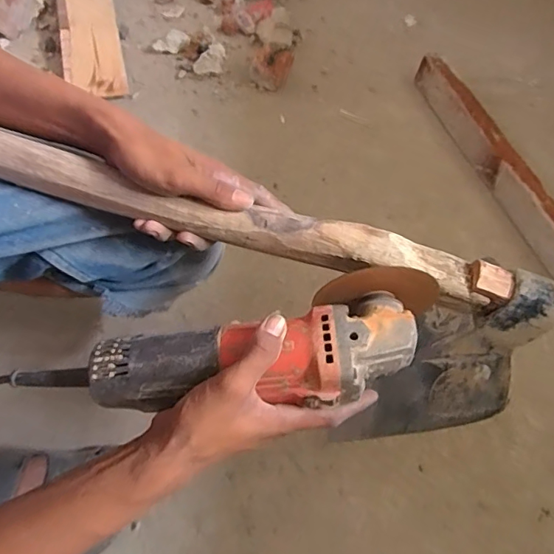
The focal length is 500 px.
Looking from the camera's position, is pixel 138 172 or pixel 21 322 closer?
pixel 138 172

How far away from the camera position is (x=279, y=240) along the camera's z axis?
1.318 ft

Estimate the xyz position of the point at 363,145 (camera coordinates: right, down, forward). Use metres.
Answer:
(0.140, -0.213, 0.799)

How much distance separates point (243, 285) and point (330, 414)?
0.332m

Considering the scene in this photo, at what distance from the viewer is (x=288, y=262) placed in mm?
681

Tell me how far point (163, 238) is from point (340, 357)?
0.180m

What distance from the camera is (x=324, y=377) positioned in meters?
0.349

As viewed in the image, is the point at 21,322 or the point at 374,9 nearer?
the point at 21,322

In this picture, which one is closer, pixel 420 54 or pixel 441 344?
pixel 441 344

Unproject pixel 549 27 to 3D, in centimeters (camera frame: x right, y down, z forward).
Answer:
(54.8, -50.2, 98.5)

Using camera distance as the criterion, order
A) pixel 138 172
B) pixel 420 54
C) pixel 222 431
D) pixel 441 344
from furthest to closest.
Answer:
pixel 420 54
pixel 441 344
pixel 138 172
pixel 222 431

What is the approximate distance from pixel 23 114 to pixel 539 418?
0.635 meters

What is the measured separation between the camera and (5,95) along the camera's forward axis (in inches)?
15.35

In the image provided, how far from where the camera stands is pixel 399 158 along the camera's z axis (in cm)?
78.7

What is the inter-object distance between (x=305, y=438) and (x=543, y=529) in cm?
27.0

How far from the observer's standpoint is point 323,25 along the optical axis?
38.64 inches

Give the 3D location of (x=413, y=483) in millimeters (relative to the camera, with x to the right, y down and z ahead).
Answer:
(153, 232, 564)

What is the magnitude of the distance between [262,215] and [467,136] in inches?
20.23

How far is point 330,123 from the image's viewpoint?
0.823 meters

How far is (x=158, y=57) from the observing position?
90.1 cm

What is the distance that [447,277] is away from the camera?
402 millimetres

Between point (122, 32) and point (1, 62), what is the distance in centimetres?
60.8

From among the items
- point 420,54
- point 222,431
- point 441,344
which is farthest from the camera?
point 420,54
